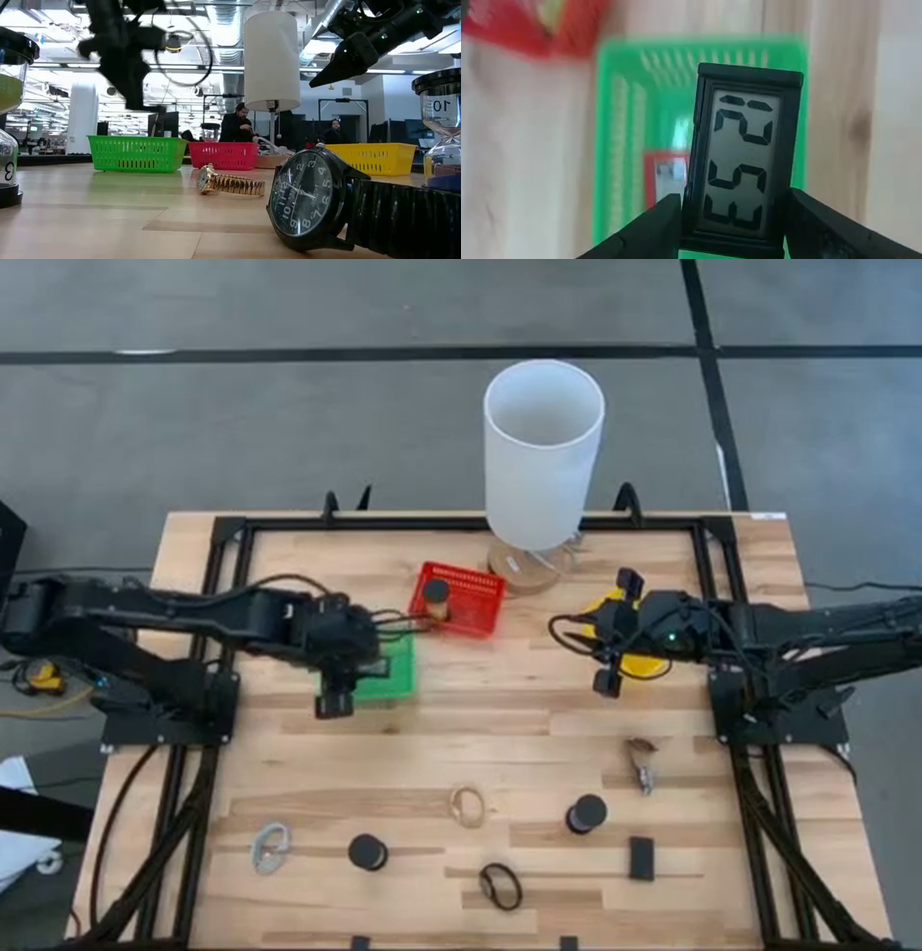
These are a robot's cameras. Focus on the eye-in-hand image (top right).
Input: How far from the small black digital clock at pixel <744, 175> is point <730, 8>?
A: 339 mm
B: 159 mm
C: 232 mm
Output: B: 159 mm
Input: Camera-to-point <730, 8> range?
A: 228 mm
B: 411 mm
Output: A: 228 mm
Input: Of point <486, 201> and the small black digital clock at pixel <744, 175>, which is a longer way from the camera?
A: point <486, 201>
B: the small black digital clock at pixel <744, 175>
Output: A: point <486, 201>
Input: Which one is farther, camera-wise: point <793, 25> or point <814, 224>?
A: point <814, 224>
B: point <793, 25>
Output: B: point <793, 25>
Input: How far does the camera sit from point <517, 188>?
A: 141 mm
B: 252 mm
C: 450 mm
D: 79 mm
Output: B: 252 mm
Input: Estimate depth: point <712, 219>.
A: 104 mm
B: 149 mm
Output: A: 104 mm
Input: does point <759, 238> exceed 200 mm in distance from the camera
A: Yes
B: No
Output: B: No
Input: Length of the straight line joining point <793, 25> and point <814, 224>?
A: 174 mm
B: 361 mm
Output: A: 174 mm
